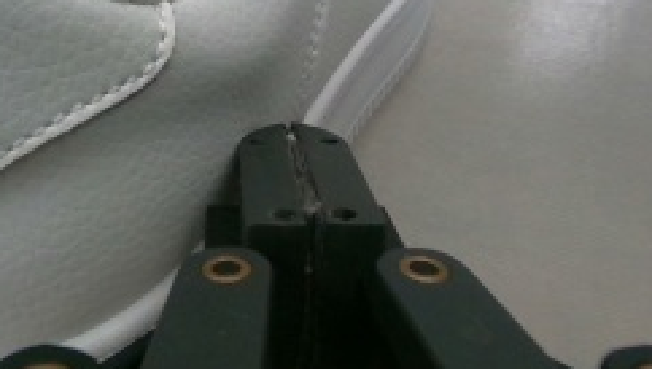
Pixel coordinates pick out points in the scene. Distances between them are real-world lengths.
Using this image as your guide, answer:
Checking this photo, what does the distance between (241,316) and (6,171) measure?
0.199ft

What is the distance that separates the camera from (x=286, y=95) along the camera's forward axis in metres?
0.116

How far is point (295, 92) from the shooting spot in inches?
4.76

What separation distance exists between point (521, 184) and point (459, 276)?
0.378 ft

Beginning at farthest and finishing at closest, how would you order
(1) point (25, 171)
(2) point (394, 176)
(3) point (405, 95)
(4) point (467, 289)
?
(3) point (405, 95) > (2) point (394, 176) > (1) point (25, 171) > (4) point (467, 289)

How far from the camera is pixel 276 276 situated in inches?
3.06

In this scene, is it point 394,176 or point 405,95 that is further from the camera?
point 405,95

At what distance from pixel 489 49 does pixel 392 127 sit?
0.056 metres

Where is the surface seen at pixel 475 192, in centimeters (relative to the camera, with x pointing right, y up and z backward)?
(4.2, -0.2, -17.8)

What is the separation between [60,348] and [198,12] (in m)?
0.054

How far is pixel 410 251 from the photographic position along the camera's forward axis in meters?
0.078

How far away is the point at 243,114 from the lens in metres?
0.101

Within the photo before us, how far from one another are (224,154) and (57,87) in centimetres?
3.0

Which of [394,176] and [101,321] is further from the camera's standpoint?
[394,176]

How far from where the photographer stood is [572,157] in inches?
7.42

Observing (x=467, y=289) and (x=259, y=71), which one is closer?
(x=467, y=289)

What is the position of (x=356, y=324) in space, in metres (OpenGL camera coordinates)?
(0.004, -0.018, -0.081)

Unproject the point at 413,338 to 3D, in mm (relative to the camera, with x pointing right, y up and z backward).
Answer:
(9, -16, -64)

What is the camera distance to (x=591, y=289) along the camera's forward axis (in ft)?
0.524

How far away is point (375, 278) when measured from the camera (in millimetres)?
74

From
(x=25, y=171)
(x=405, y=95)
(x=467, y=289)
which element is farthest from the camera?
(x=405, y=95)

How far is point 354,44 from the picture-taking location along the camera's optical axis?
0.158m

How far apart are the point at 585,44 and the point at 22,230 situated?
0.660ft
